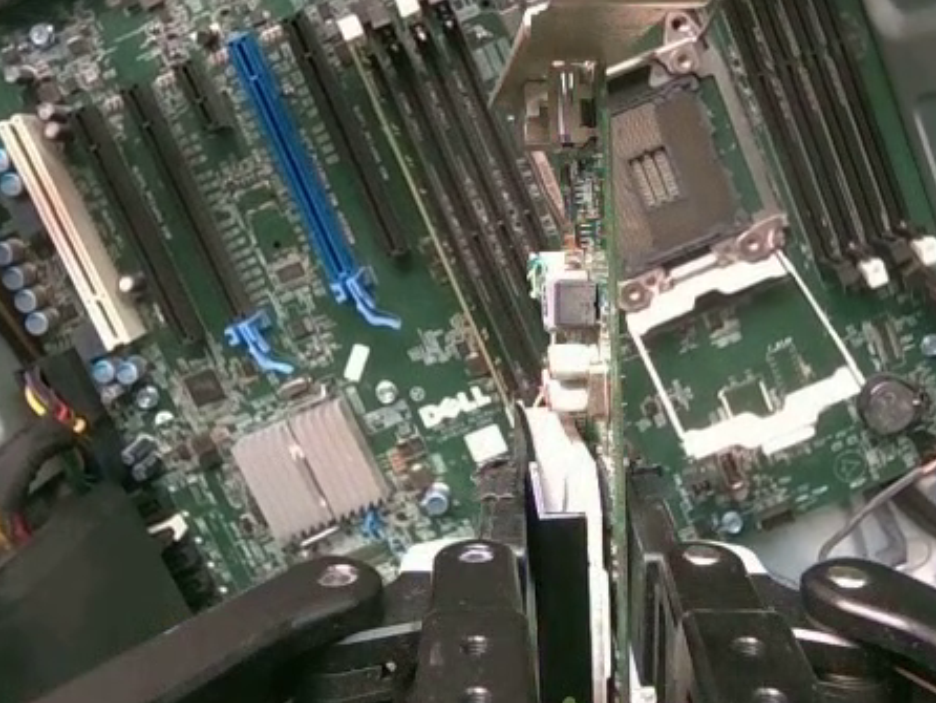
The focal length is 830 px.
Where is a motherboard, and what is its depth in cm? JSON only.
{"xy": [259, 192], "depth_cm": 29.6}
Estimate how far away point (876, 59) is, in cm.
29.6
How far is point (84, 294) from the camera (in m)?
0.28
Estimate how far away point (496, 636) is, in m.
0.09
